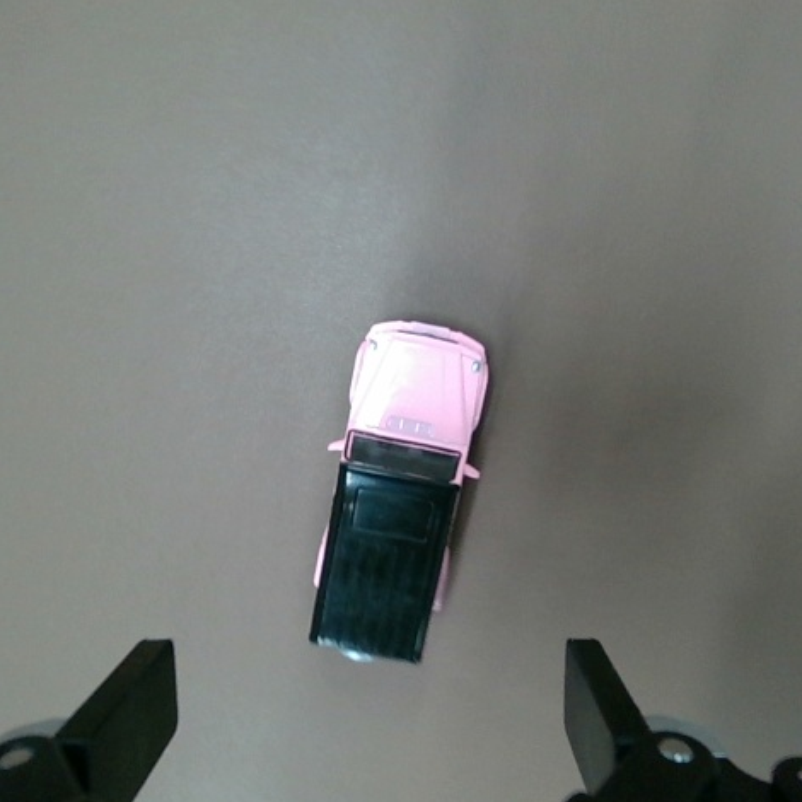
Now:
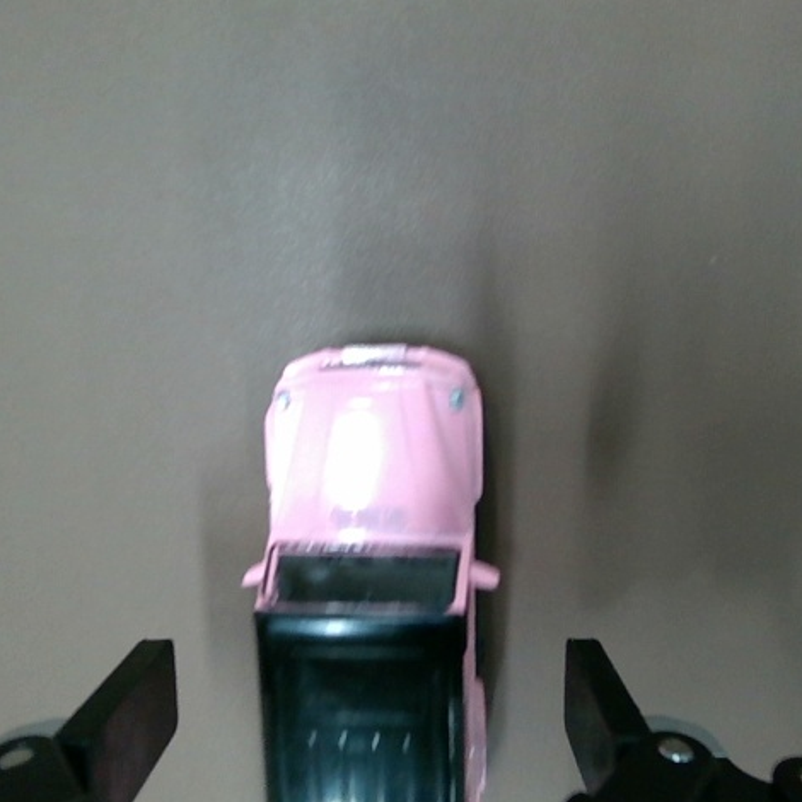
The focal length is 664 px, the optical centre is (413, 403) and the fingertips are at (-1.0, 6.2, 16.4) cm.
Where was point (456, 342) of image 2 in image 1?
[479, 332]
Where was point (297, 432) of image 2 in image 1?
[378, 365]
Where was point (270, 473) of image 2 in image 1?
[354, 389]
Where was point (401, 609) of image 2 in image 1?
[425, 473]
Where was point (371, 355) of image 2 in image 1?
[428, 330]
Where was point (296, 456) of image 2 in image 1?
[374, 380]
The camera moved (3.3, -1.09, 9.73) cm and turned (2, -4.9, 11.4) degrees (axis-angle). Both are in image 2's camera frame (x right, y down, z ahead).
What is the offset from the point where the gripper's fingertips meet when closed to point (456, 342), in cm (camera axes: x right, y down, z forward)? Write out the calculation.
Same point in image 1: (479, 332)
Lens distortion: small
With the camera's turn undone = (479, 332) rotated by (-2, 4.9, -11.4) degrees = (523, 337)
Shift in x = 523 − 456 = 67 px
Pixels from centre = 523 − 413 = 110 px
Depth = (focal length × move right − pixels from centre × move ahead) / shift = (664 × 3.3 − 110 × 9.73) / 67 = (2191.2 − 1070.3) / 67 = 1120.9 / 67 = 16.7 cm
Right of the camera = (x − centre x) × depth / focal length = (456 − 413) × 16.7 / 664 = 1.1 cm
Down from the camera = (y − centre y) × depth / focal length = (342 − 403) × 16.7 / 664 = -1.5 cm
Offset = (right, down, depth) − fingertips = (1.1, -1.5, 16.7) − (-1.0, 6.2, 16.4) = (2.1, -7.7, 0.3) cm
Between the fingers? no
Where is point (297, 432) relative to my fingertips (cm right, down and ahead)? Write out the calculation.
Same point in image 1: (378, 365)
Lens distortion: small
With the camera's turn undone = (378, 365) rotated by (-2, 4.9, -11.4) degrees = (430, 390)
Shift in x = 430 − 297 = 133 px
Pixels from centre = 430 − 413 = 17 px
Depth = (focal length × move right − pixels from centre × move ahead) / shift = (664 × 3.3 − 17 × 9.73) / 133 = (2191.2 − 165.41) / 133 = 2025.79 / 133 = 15.2 cm
Right of the camera = (x − centre x) × depth / focal length = (297 − 413) × 15.2 / 664 = -2.7 cm
Down from the camera = (y − centre y) × depth / focal length = (432 − 403) × 15.2 / 664 = 0.7 cm
Offset = (right, down, depth) − fingertips = (-2.7, 0.7, 15.2) − (-1.0, 6.2, 16.4) = (-1.7, -5.5, -1.2) cm
Between the fingers? no
